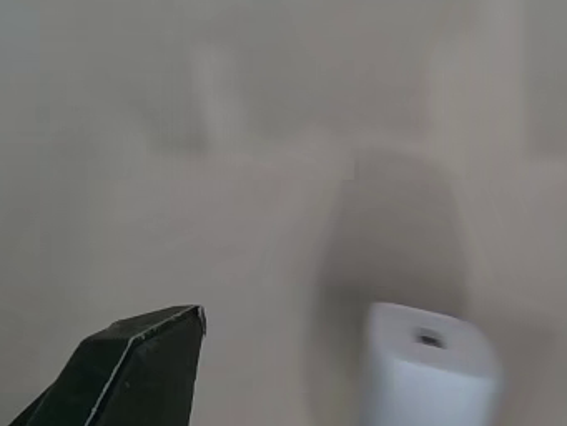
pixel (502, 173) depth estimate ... 135 mm
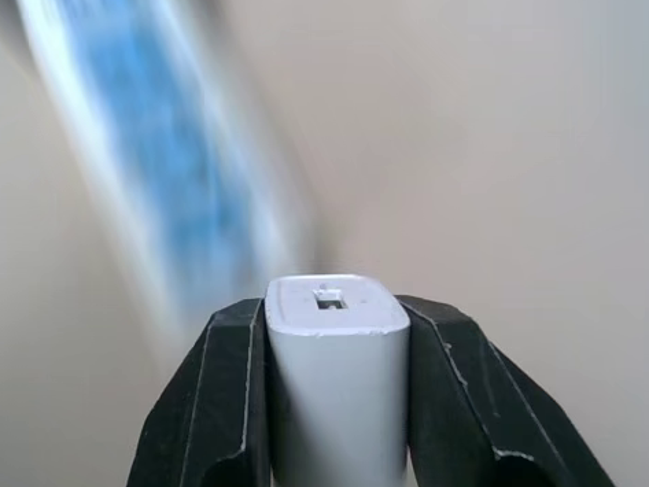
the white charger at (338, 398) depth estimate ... 78 mm
